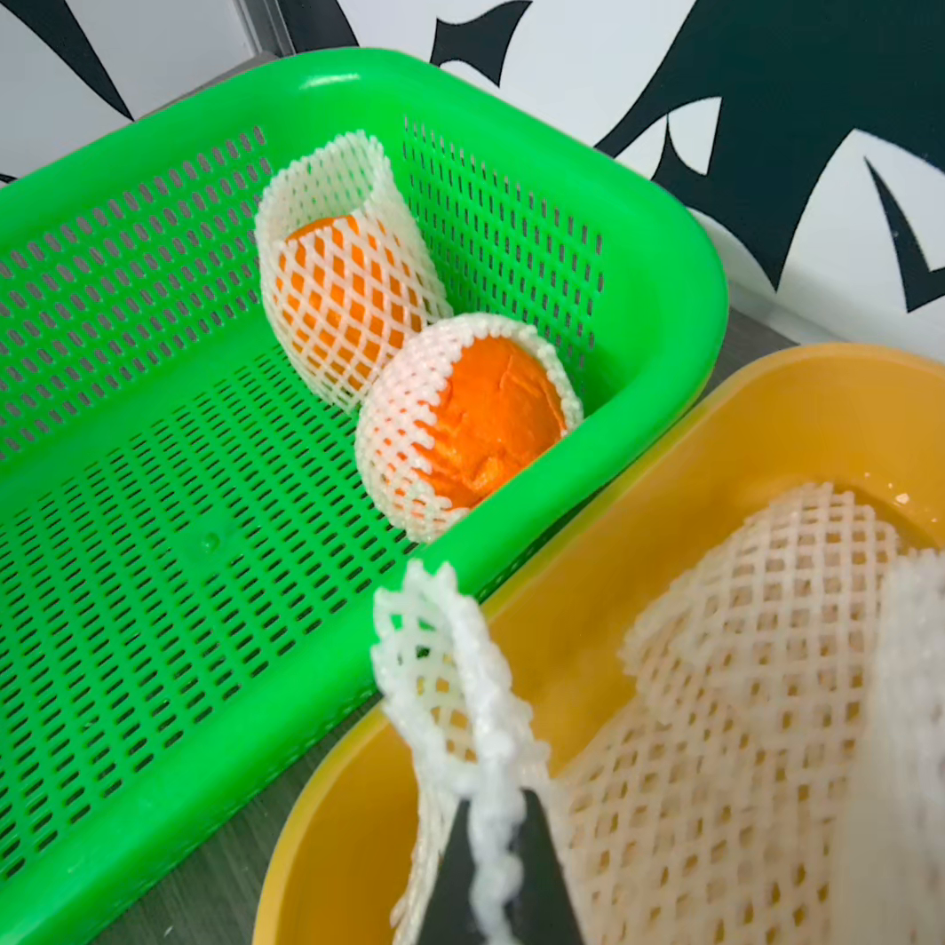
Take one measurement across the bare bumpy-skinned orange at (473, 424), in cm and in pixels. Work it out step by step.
Real size ≈ 4.7 cm
Opposite edges: (429, 459), (544, 370)
Size in pixels = √((544 − 429)² + (459 − 370)²) = 145 px
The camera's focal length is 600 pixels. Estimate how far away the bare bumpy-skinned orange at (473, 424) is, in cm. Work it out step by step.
Distance from the camera = focal length × real size / size in pixels = 600 × 4.7 / 145 = 19.4 cm
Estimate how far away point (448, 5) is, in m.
0.386
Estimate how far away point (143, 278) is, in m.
0.280
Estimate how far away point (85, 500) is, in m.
0.279
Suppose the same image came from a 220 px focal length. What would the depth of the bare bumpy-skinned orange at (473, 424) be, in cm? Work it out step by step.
Distance from the camera = focal length × real size / size in pixels = 220 × 4.7 / 145 = 7.1 cm
